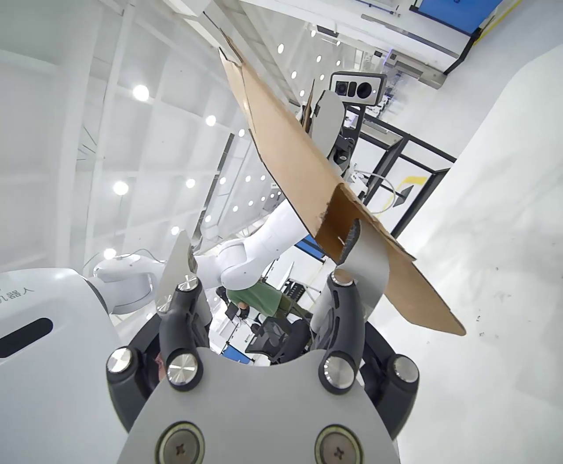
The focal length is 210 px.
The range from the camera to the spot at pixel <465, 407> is 0.18 meters.
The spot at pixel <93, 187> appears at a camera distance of 2.86 meters.
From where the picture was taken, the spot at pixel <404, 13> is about 2.11 meters away.
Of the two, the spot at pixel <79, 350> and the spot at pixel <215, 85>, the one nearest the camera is the spot at pixel <79, 350>.
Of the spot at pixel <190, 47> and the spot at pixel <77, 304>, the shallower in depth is the spot at pixel <77, 304>.
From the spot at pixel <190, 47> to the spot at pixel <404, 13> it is 2.99 meters.
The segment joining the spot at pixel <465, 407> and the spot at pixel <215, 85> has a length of 4.71 meters.
